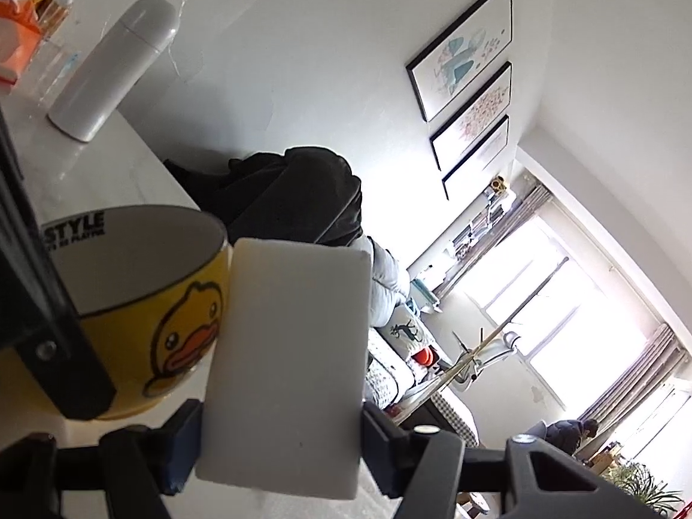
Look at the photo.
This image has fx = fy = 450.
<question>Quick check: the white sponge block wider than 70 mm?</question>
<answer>No.</answer>
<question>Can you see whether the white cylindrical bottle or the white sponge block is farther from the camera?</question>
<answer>Of the white cylindrical bottle and the white sponge block, the one with the larger depth is the white cylindrical bottle.</answer>
